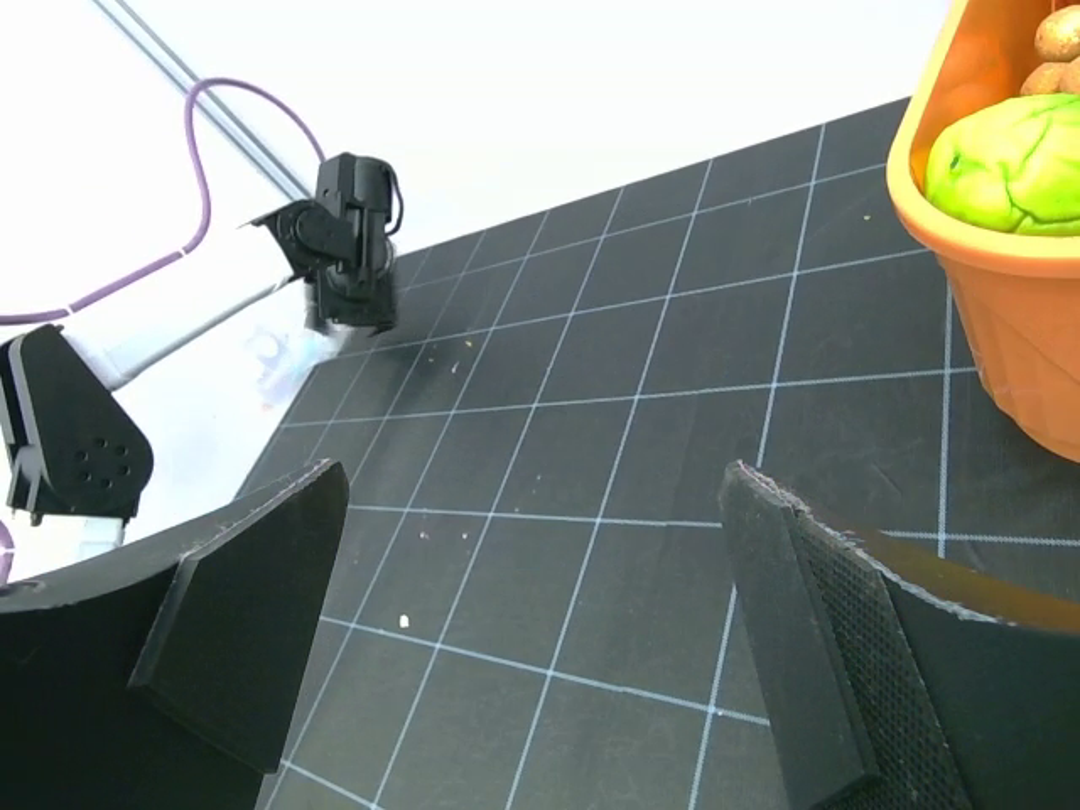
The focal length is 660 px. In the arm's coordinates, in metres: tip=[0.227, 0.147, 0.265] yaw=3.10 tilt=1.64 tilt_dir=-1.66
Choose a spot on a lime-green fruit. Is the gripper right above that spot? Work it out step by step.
Lime-green fruit: at (1003, 169)
Going straight down, the gripper lands at: (844, 773)
Gap right in the image ≈ 0.147 m
Gap up in the image ≈ 0.135 m
Image right, in the arm's axes = (cos(yaw), sin(yaw)) = (cos(3.10), sin(3.10)) = (-0.999, 0.042)
Image up, in the arm's axes = (-sin(yaw), cos(yaw)) = (-0.042, -0.999)
Move = gap right * image right + gap up * image up = 0.147 * (-0.999, 0.042) + 0.135 * (-0.042, -0.999) = (-0.153, -0.129) m
Goal = tip + move = (0.227, 0.147) + (-0.153, -0.129) = (0.074, 0.018) m
Length of the move = sqrt((-0.153)^2 + (-0.129)^2) = 0.200 m
Lined up (within 0.02 m)? 0.200 >= 0.02, so no
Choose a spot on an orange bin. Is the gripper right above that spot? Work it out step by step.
Orange bin: at (1015, 282)
Going straight down, the gripper lands at: (844, 773)
Gap right in the image ≈ 0.134 m
Gap up in the image ≈ 0.104 m
Image right, in the arm's axes = (cos(yaw), sin(yaw)) = (cos(3.10), sin(3.10)) = (-0.999, 0.042)
Image up, in the arm's axes = (-sin(yaw), cos(yaw)) = (-0.042, -0.999)
Move = gap right * image right + gap up * image up = 0.134 * (-0.999, 0.042) + 0.104 * (-0.042, -0.999) = (-0.138, -0.098) m
Goal = tip + move = (0.227, 0.147) + (-0.138, -0.098) = (0.089, 0.049) m
Length of the move = sqrt((-0.138)^2 + (-0.098)^2) = 0.169 m
Lined up (within 0.02 m)? 0.169 >= 0.02, so no
